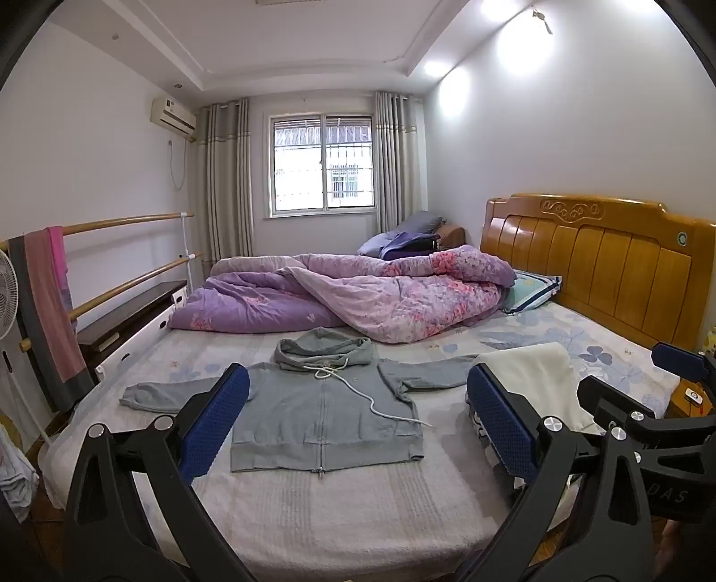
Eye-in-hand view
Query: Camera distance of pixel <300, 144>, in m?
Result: About 3.773 metres.
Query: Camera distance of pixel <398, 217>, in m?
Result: About 4.046 metres.
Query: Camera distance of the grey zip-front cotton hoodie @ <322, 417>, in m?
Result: About 0.316 metres.
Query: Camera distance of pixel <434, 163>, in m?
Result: About 3.620 metres.
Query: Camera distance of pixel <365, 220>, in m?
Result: About 4.052 metres.
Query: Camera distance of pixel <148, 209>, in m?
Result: About 2.408 metres.
